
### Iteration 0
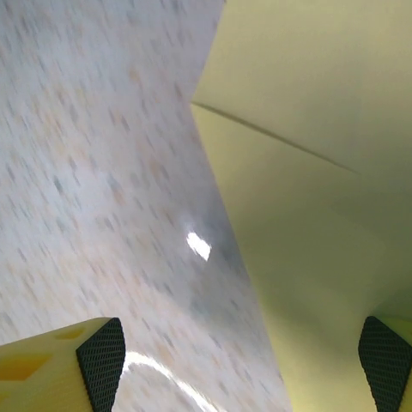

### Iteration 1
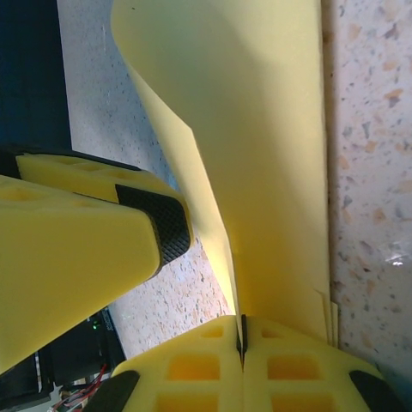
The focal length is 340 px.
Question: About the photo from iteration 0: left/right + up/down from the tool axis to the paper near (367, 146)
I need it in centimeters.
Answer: right 3.2, up 4.8

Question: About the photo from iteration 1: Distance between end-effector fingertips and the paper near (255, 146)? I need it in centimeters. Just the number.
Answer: 5.1

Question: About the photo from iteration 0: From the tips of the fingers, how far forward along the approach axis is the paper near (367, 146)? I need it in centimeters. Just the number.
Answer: 1.7

